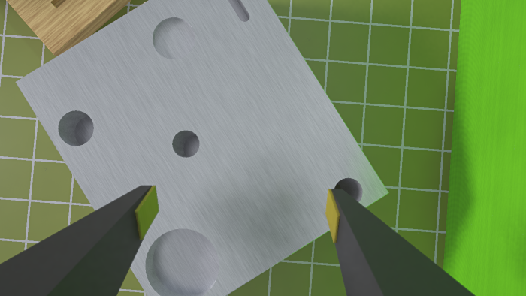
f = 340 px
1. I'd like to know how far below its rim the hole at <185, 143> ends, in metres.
0.031m
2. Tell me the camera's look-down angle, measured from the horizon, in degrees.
84°
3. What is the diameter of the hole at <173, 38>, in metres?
0.030m
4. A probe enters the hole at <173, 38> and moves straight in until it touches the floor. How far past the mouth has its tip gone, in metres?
0.004m
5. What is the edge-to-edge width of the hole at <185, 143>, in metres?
0.019m
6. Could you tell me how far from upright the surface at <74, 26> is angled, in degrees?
90°
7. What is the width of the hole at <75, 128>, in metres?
0.025m
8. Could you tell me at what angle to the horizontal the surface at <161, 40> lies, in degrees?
0°
